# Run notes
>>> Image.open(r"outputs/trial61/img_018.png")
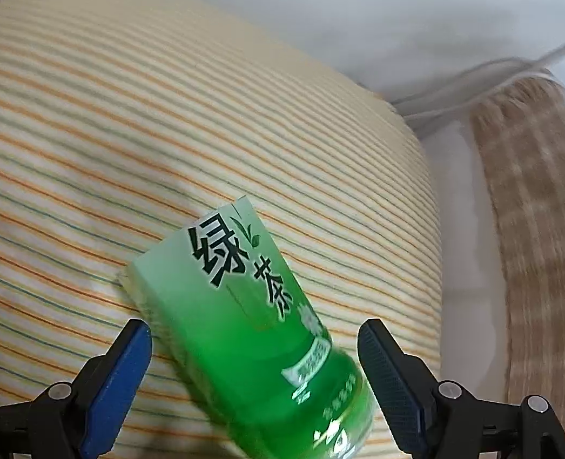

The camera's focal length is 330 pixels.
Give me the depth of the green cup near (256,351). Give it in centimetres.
By my estimate, the green cup near (256,351) is 10.7 centimetres from the camera.
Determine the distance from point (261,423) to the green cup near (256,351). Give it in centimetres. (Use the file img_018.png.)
As the crow flies, point (261,423) to the green cup near (256,351) is 2.9 centimetres.
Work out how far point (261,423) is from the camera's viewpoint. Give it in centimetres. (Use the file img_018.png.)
Looking through the camera, point (261,423) is about 10.6 centimetres away.
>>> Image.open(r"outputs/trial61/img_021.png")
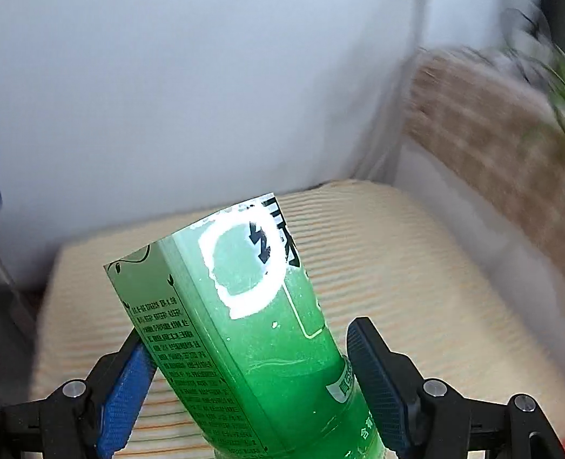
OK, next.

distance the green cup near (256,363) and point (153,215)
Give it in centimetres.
The vector from the green cup near (256,363) to point (153,215) has a length of 37.5 centimetres.
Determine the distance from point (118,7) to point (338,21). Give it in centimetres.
The direct distance between point (118,7) and point (338,21) works out to 24.8 centimetres.
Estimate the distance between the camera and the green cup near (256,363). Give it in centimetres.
The distance from the camera to the green cup near (256,363) is 8.5 centimetres.
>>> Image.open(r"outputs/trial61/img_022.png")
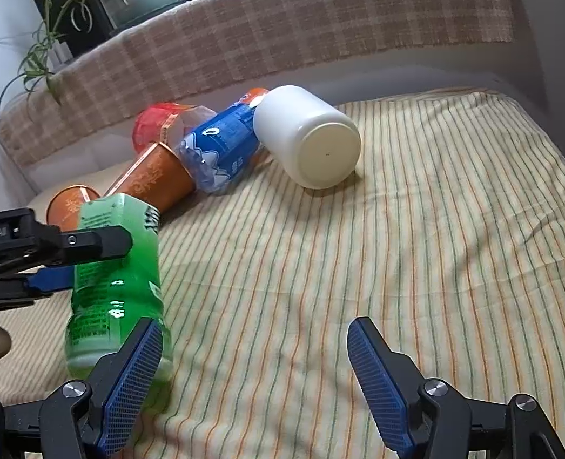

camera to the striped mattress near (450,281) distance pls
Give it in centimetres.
The striped mattress near (450,281) lies at roughly 18.0 centimetres from the camera.
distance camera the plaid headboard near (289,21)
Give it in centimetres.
The plaid headboard near (289,21) lies at roughly 35.1 centimetres from the camera.
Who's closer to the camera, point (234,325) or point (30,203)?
Comparing how far point (234,325) and point (30,203) are from the camera, the nearer is point (234,325).
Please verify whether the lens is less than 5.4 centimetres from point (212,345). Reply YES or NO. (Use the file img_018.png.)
NO
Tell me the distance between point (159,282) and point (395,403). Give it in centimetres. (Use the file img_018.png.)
The actual distance between point (159,282) and point (395,403) is close to 8.1 centimetres.
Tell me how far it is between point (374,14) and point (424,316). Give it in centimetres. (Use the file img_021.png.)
Straight-line distance, point (374,14) to point (424,316): 35.5 centimetres.
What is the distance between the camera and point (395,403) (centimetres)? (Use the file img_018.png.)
From the lens, point (395,403) is about 7.9 centimetres away.
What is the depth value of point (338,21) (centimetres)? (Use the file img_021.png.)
The distance between the lens and point (338,21) is 33.9 centimetres.
